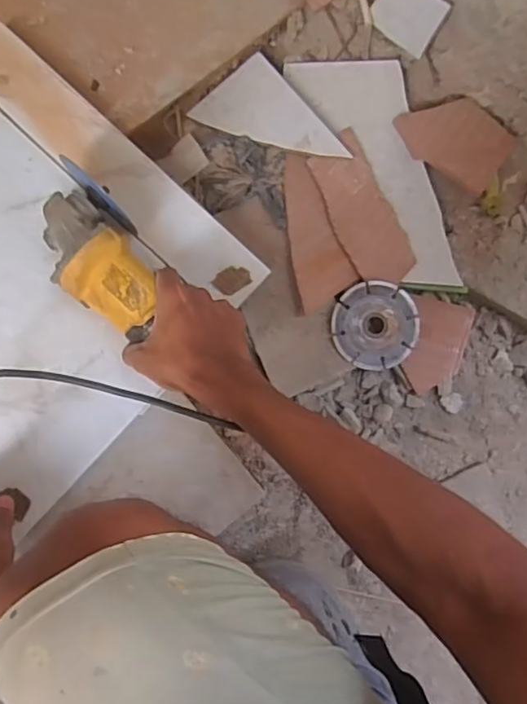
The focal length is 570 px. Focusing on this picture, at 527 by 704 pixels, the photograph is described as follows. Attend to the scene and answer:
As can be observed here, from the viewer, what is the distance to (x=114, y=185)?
617mm

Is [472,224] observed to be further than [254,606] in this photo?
Yes

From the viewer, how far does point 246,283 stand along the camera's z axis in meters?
0.61

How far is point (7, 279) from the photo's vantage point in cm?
59.8

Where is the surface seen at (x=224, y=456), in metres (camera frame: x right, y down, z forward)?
(-0.043, 0.113, 0.609)

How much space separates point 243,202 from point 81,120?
19.6cm

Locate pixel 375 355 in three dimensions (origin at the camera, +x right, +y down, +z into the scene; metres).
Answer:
(0.125, 0.005, 0.644)

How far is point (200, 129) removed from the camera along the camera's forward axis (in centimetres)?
69.8

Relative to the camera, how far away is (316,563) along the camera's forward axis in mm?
650

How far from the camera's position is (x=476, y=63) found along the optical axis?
64.8 centimetres

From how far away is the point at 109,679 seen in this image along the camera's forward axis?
0.25m

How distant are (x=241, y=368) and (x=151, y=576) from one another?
0.22m

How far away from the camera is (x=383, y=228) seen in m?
0.65

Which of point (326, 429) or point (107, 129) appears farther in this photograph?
point (107, 129)

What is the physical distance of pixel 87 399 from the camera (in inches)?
22.88

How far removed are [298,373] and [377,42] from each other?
40.6cm

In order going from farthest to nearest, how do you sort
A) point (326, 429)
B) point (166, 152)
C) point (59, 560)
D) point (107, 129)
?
point (166, 152), point (107, 129), point (326, 429), point (59, 560)

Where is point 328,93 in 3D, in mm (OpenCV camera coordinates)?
(77, -308, 685)

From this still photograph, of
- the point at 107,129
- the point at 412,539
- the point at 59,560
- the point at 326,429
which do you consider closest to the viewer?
the point at 59,560

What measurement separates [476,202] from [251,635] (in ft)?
1.74

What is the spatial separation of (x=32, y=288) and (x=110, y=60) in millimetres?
277
